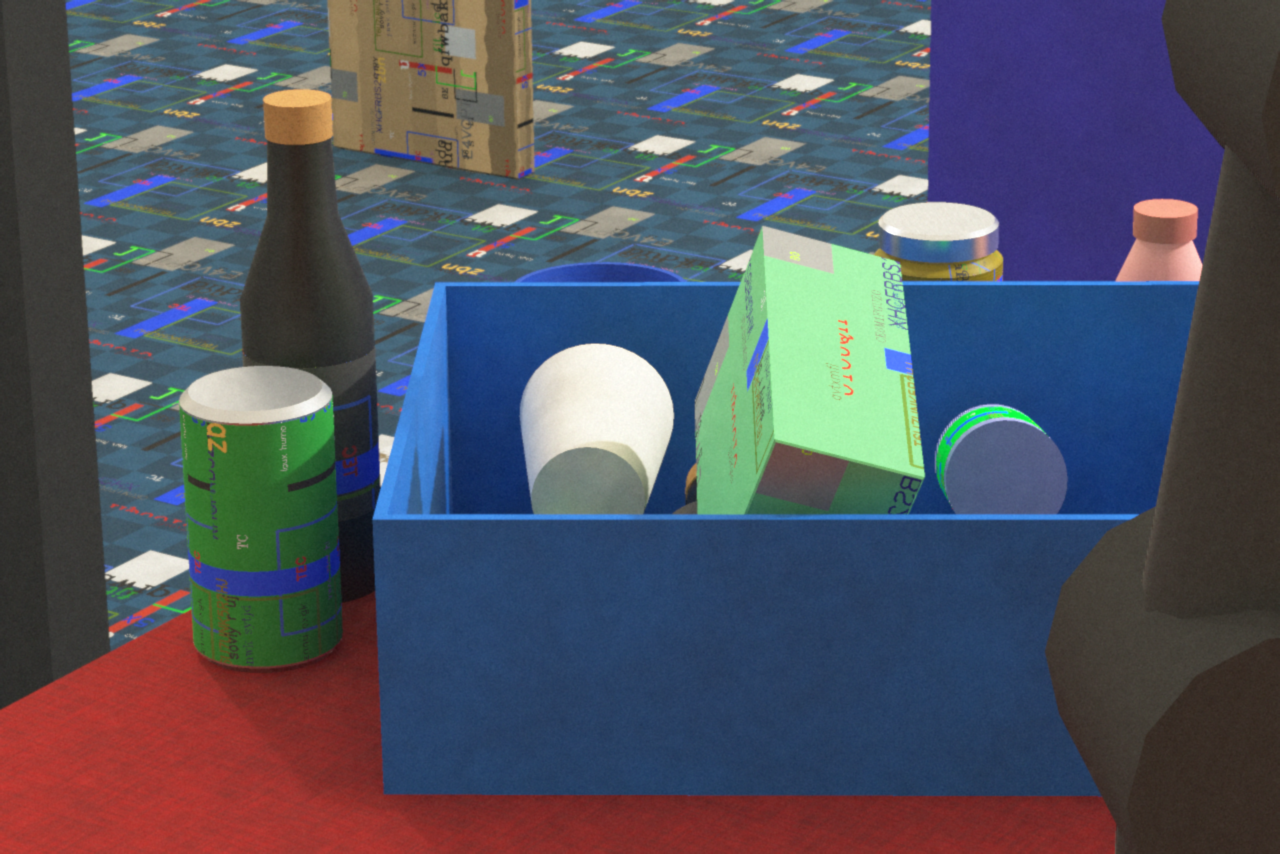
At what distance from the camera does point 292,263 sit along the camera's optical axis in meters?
1.58

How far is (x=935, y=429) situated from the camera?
5.558 feet

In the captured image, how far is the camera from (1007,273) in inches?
85.82

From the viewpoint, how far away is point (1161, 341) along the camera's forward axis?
1.68m

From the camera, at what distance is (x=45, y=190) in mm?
2706

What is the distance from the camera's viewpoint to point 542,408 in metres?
1.62

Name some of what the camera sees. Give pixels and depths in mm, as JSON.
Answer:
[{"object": "bottle", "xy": [999, 464], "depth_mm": 1543}, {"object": "cup", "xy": [594, 432], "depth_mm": 1577}]

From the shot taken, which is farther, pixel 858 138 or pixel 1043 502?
pixel 858 138

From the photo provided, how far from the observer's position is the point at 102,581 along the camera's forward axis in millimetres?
2849

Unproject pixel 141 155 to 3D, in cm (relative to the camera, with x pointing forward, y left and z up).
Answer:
(459.7, 64.4, 35.1)

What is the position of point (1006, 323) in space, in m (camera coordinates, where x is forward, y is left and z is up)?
(1.675, -0.172, 0.049)

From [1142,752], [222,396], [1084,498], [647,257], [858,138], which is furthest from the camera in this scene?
[858,138]

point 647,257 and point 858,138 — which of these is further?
point 858,138

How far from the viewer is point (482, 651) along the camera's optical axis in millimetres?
1419

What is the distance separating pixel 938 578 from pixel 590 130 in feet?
10.89

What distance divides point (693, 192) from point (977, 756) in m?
3.02

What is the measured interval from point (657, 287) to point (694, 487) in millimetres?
101

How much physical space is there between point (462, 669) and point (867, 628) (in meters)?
0.16
